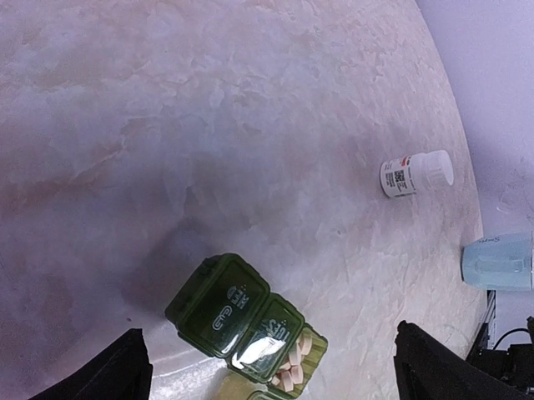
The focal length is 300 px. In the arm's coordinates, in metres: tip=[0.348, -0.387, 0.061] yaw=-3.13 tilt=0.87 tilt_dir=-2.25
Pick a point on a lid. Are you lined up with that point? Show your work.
Lid: at (212, 312)
Spot straight below the gripper: (234, 331)
Error right in the image: about -0.010 m
Error up in the image: about 0.010 m
Image right, in the arm's axes = (cos(yaw), sin(yaw)) = (cos(-3.13), sin(-3.13)) = (-1.000, -0.012)
Image up, in the arm's axes = (-sin(yaw), cos(yaw)) = (0.012, -1.000)
Move = error right * image right + error up * image up = -0.010 * (-1.000, -0.012) + 0.010 * (0.012, -1.000) = (0.010, -0.010) m
Goal = tip + move = (0.348, -0.387) + (0.010, -0.010) = (0.358, -0.397) m
Distance to move = sqrt(0.010^2 + (-0.010)^2) = 0.014 m
Lined up (within 0.02 m)? 0.014 < 0.02, so yes
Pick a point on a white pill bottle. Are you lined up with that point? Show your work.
White pill bottle: at (414, 174)
Spot straight below the gripper: (234, 331)
Error right in the image: about 0.155 m
Error up in the image: about 0.089 m
Image right, in the arm's axes = (cos(yaw), sin(yaw)) = (cos(-3.13), sin(-3.13)) = (-1.000, -0.012)
Image up, in the arm's axes = (-sin(yaw), cos(yaw)) = (0.012, -1.000)
Move = error right * image right + error up * image up = 0.155 * (-1.000, -0.012) + 0.089 * (0.012, -1.000) = (-0.154, -0.091) m
Goal = tip + move = (0.348, -0.387) + (-0.154, -0.091) = (0.194, -0.478) m
Distance to move = sqrt((-0.154)^2 + (-0.091)^2) = 0.179 m
Lined up (within 0.02 m)? 0.179 >= 0.02, so no
